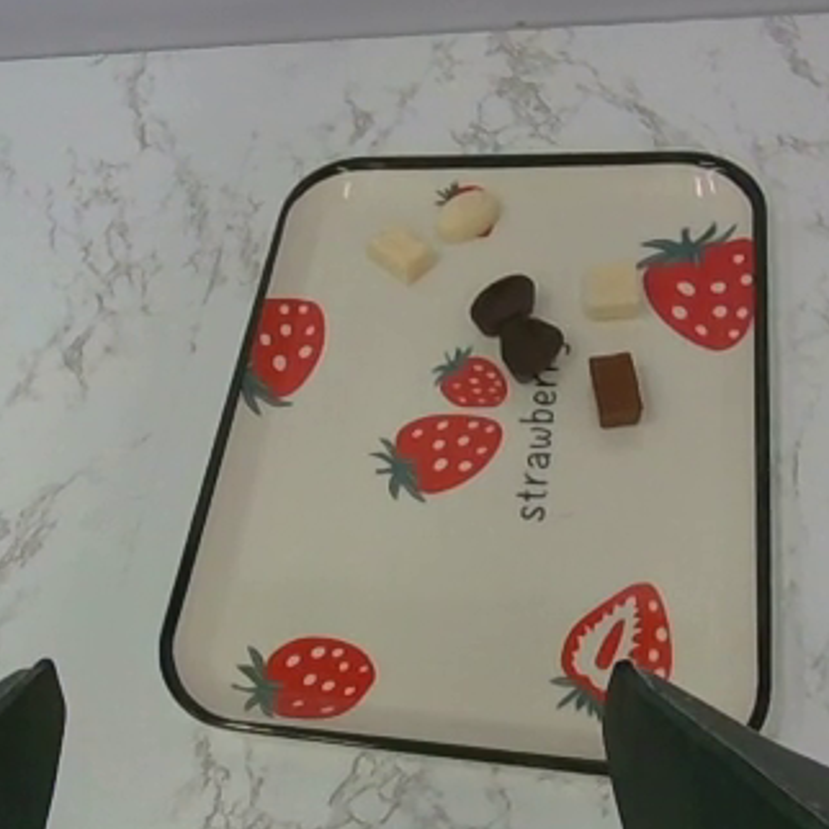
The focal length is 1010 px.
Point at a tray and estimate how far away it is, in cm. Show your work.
Position in the image: (382, 601)
Edges: (209, 462), (765, 462)
Apparent span = 765 - 209 = 556 px
Real span ≈ 26.8 cm
Depth = focal length * real span / apparent span = 1010 * 26.8 / 556 = 48.7 cm
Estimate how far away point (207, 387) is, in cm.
55.6
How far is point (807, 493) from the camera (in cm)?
46.1
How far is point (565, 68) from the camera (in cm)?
62.5
